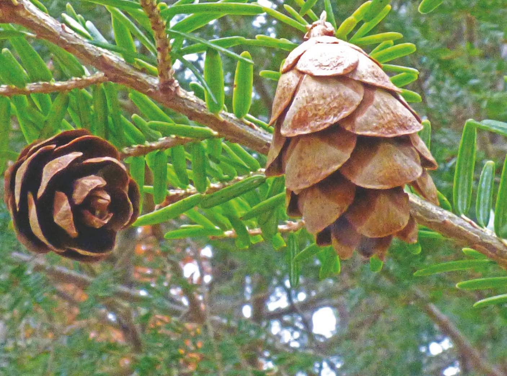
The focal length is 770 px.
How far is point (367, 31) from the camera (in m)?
0.078
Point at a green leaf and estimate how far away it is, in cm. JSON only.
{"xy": [213, 8], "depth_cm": 6.7}
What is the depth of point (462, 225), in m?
0.080
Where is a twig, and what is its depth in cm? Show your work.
Pixel: (258, 231)
Endpoints: (209, 237), (303, 224)
Size in the image = sqrt((303 - 209)^2 + (237 - 224)^2) = 95 px
Actual size: about 1.1 cm
Distance from the camera = focal length * actual size / size in the image = 770 * 1.1 / 95 = 8.9 cm
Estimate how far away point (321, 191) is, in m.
0.066
